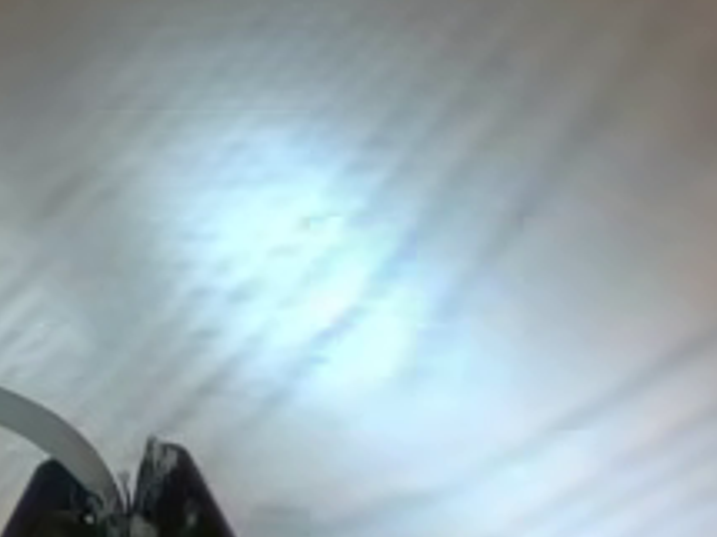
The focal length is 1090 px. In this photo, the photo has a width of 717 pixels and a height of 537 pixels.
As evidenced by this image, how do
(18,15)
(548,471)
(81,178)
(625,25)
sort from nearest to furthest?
(18,15) → (81,178) → (625,25) → (548,471)

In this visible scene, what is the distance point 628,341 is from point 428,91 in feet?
0.276

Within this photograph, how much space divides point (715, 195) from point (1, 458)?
0.506ft

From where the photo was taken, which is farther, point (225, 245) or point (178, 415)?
point (178, 415)

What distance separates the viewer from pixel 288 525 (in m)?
0.256

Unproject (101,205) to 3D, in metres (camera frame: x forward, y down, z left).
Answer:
(0.192, -0.011, 0.046)

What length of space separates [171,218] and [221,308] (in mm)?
24

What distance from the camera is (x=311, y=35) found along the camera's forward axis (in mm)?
187

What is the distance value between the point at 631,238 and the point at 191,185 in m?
0.094

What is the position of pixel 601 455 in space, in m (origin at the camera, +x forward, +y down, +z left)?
(0.275, 0.042, -0.053)

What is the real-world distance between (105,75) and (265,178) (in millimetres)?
37

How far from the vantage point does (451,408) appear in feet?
0.824

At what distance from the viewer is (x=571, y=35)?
0.206 metres

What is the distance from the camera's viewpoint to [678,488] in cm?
29.2

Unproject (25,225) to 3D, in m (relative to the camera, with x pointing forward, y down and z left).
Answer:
(0.189, -0.007, 0.060)

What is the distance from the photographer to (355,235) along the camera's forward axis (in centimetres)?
21.5

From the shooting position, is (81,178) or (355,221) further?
(355,221)

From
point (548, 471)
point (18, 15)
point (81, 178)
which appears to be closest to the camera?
point (18, 15)

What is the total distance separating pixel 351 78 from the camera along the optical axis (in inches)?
7.68

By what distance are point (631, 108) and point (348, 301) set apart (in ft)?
0.212

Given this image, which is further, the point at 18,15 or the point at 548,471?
the point at 548,471

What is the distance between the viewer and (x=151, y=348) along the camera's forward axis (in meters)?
0.214

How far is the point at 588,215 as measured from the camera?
23.2cm
